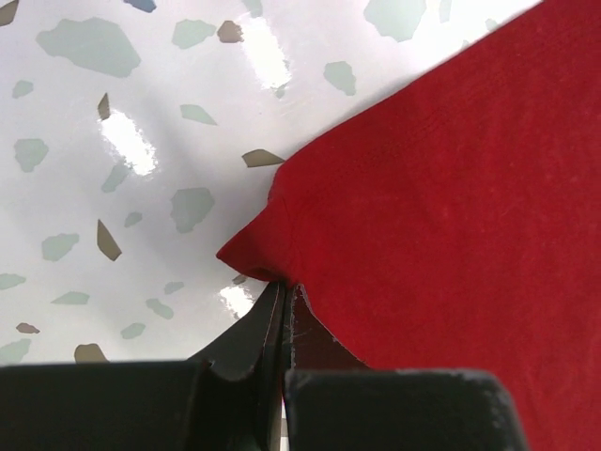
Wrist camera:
What's the distance from my viewpoint to the spot at pixel (162, 203)? (in millimetres) Just the number. 157
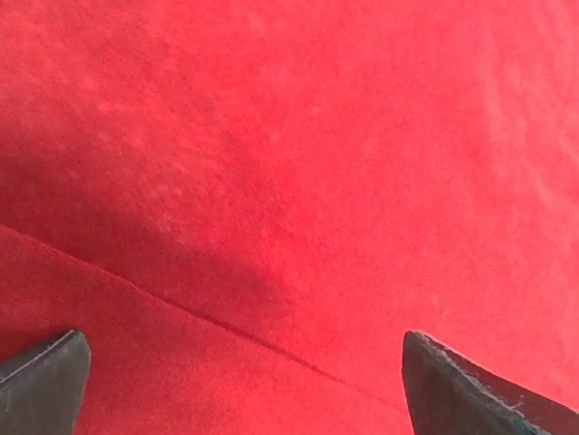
What's the distance from my viewpoint to the spot at pixel (35, 93)? (in millimetres) Just the number. 129
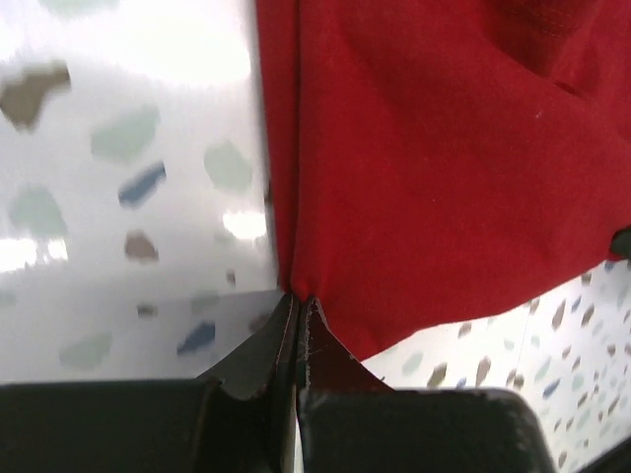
What's the distance from my viewpoint to the spot at pixel (422, 270)? (in millimetres) Just the number. 172
